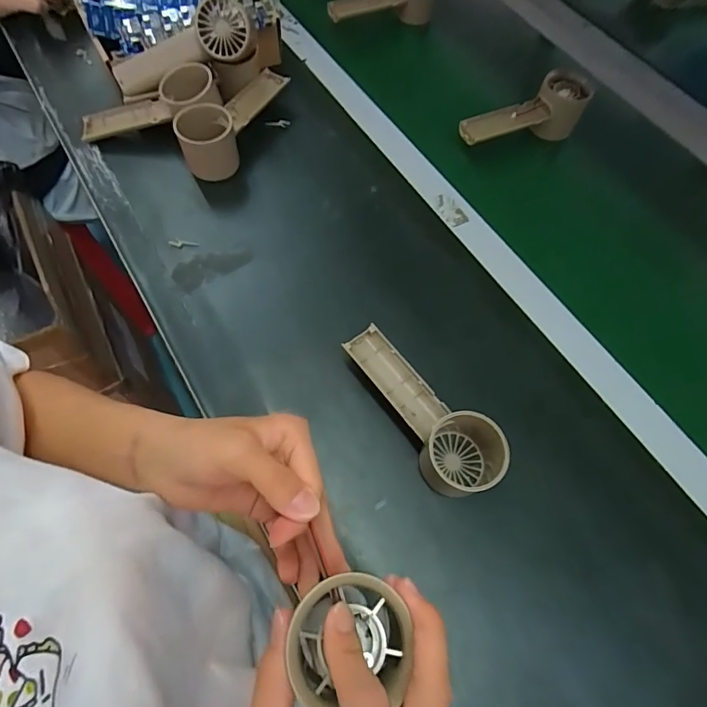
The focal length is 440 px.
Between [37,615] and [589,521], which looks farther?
[589,521]

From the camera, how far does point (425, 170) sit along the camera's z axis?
1.649 feet

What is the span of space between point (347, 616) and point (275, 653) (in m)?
0.034

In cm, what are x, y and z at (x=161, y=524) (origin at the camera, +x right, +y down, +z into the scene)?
(-10.4, 9.2, 23.7)

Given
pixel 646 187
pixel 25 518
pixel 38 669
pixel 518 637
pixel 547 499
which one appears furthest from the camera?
pixel 646 187

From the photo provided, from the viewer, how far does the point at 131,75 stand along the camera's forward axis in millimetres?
478

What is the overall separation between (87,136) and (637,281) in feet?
2.476

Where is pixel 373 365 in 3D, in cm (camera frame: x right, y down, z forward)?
(1.7, 1.0, 37.4)

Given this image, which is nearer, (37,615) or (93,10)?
(37,615)

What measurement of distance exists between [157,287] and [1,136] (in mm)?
554

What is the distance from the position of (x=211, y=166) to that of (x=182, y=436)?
0.351 metres

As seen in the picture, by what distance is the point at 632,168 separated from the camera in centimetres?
59.8

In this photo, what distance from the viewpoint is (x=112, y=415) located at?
288 millimetres

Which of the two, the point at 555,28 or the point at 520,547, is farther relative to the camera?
the point at 555,28

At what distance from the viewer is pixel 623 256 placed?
2.137 ft

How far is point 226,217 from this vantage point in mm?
461

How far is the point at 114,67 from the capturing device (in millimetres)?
473

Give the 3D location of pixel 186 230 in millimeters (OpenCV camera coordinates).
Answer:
(-171, -126, 449)

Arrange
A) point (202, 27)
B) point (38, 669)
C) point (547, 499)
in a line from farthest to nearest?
point (202, 27)
point (547, 499)
point (38, 669)

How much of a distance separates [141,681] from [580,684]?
289 mm

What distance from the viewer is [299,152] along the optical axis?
1.634ft

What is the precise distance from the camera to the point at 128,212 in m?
0.451

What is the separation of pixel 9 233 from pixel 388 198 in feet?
1.899
